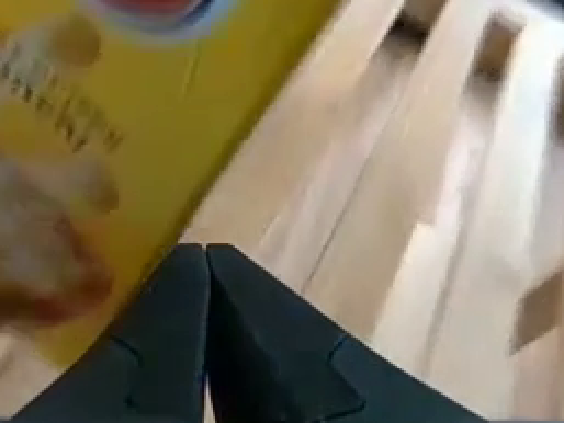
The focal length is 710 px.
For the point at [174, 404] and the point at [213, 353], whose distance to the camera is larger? the point at [213, 353]
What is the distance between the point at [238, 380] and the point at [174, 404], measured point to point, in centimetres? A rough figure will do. approximately 2 cm
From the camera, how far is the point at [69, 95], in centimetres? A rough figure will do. approximately 9 cm
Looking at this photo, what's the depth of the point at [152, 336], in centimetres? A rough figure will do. approximately 7 cm
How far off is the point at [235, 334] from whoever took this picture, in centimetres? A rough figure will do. approximately 8 cm
